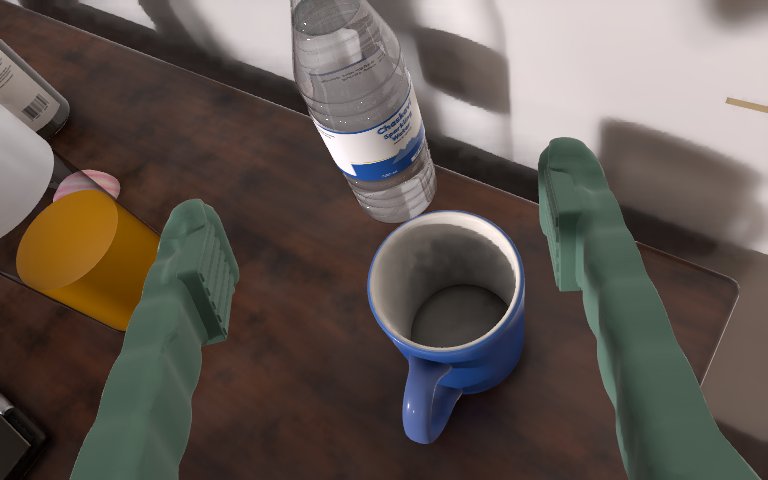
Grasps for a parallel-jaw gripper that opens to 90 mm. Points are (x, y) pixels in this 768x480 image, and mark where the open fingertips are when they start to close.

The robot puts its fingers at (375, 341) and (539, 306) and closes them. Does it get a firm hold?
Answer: Yes

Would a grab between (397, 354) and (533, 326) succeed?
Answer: Yes

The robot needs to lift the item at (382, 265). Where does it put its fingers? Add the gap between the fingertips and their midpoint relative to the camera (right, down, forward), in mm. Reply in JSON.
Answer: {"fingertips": [[377, 346], [539, 300]], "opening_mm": 90, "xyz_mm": [39, 45, 290]}

